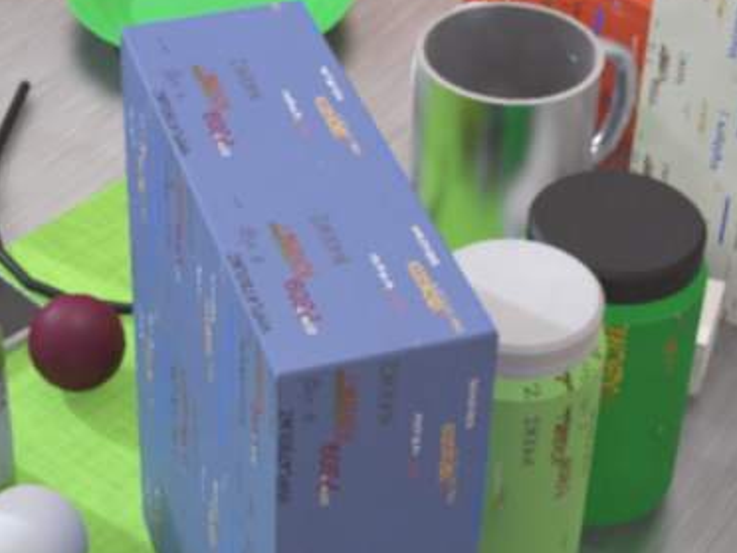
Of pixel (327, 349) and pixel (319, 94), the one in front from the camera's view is pixel (327, 349).
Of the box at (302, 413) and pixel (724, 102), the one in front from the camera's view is the box at (302, 413).
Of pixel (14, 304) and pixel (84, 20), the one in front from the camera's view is pixel (14, 304).
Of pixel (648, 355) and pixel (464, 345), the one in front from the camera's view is pixel (464, 345).
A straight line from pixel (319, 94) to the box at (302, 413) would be 0.12m long.
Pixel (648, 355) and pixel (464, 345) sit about 0.21m from each other.
